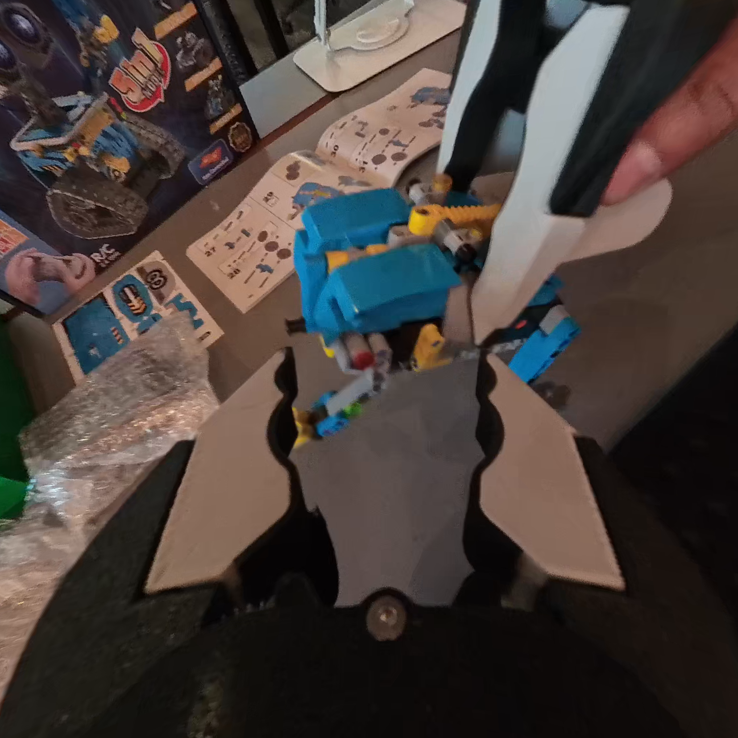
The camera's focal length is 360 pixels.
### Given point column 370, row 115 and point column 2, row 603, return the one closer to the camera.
Point column 2, row 603

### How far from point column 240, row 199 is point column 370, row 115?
17.6 centimetres

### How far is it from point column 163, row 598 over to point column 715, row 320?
31.8 centimetres

